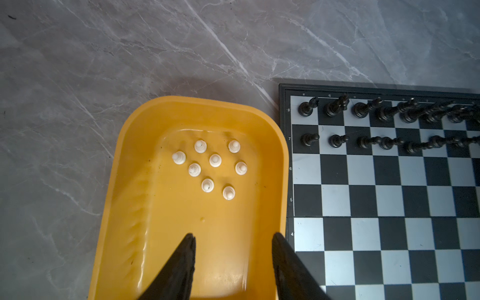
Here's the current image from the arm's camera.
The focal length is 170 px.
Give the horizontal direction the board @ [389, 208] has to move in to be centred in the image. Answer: left
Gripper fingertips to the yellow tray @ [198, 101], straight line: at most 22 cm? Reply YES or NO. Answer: YES
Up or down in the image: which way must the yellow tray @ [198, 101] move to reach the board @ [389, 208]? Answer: down
